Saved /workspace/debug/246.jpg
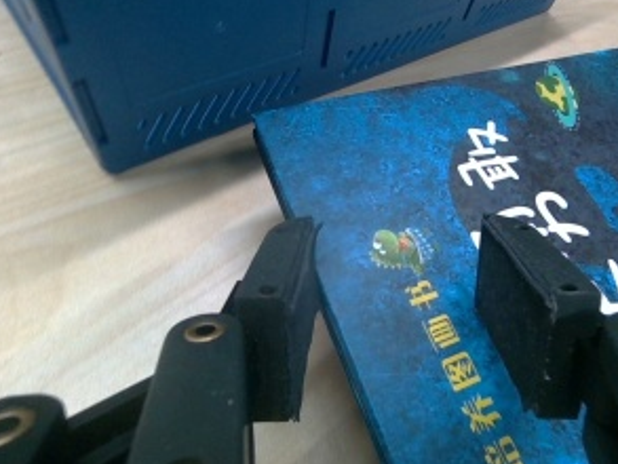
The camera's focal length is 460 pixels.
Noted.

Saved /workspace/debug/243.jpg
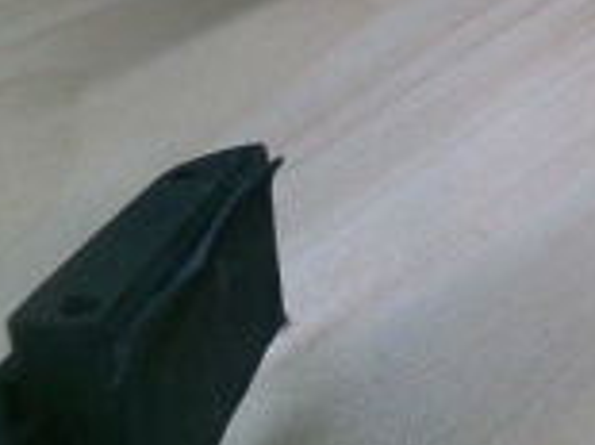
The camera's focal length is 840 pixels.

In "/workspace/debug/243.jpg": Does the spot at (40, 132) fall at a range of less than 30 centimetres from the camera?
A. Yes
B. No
A
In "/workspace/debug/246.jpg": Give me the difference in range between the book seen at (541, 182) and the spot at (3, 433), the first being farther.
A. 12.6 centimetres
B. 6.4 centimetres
B
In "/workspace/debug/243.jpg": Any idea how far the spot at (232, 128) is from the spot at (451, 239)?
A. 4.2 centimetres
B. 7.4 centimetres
A
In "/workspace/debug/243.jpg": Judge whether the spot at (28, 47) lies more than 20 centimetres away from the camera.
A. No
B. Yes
A
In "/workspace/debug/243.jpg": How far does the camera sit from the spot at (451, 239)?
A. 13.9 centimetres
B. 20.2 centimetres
A
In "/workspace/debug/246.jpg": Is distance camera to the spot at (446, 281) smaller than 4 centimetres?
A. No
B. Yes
A
